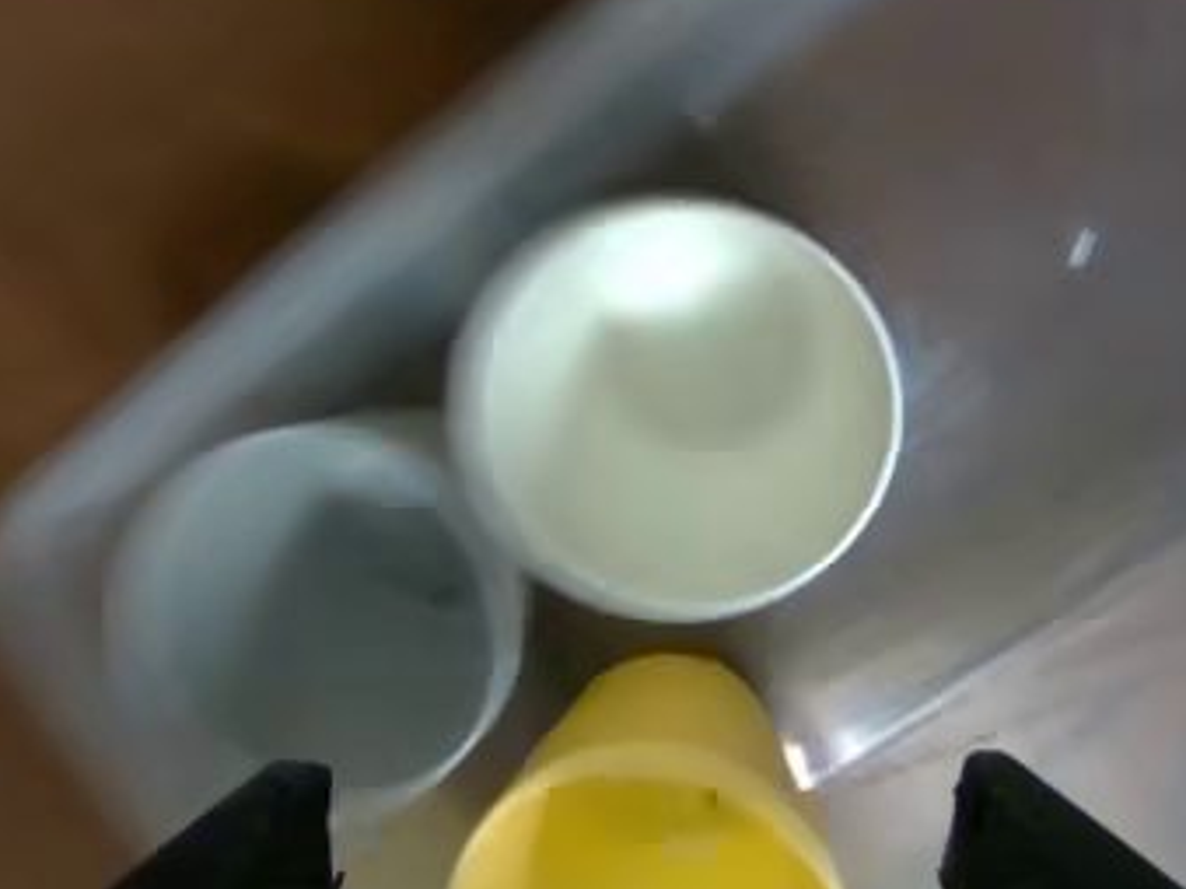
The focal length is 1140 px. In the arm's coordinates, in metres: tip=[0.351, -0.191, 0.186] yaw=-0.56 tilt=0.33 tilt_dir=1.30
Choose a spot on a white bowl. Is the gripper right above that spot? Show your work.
White bowl: at (669, 362)
Spot straight below the gripper: (669, 514)
Offset right in the image ~ -0.001 m
Offset up in the image ~ 0.028 m
Image right, in the arm's axes = (cos(yaw), sin(yaw)) = (cos(-0.56), sin(-0.56)) = (0.847, -0.531)
Image up, in the arm's axes = (-sin(yaw), cos(yaw)) = (0.531, 0.847)
Move = offset right * image right + offset up * image up = -0.001 * (0.847, -0.531) + 0.028 * (0.531, 0.847) = (0.014, 0.024) m
New position = tip + move = (0.351, -0.191) + (0.014, 0.024) = (0.365, -0.167) m
Length of the move = sqrt(0.014**2 + 0.024**2) = 0.028 m
Lined up (within 0.02 m)? 0.028 >= 0.02, so no
